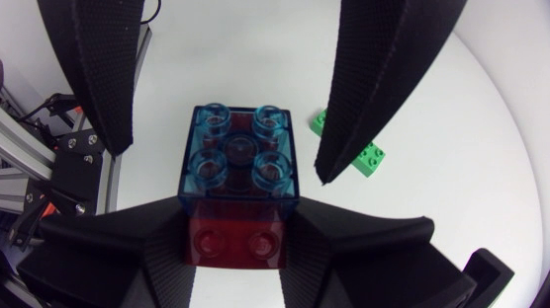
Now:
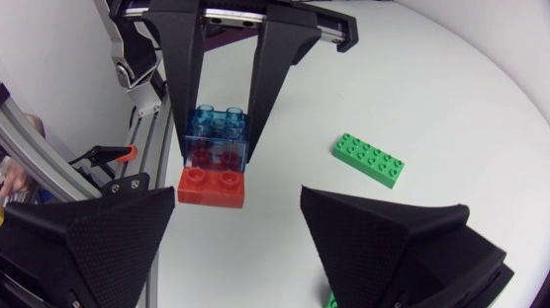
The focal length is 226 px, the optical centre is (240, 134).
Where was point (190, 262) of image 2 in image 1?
hidden
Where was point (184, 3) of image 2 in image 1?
moved
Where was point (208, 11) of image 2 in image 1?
out of view
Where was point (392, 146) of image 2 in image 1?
hidden
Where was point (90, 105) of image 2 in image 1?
hidden
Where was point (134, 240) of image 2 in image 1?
on the gripper
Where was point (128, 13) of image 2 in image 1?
out of view
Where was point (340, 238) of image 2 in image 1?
on the gripper
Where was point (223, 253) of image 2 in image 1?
hidden
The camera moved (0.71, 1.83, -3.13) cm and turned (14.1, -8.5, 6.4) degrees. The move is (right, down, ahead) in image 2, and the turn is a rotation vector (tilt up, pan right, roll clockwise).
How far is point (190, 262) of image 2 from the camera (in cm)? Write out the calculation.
In image 1: hidden, so can't triangulate
Depth ~ 23.6 cm
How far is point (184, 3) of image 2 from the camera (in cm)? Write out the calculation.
In image 1: it moved, so can't triangulate
Depth ~ 10.5 cm
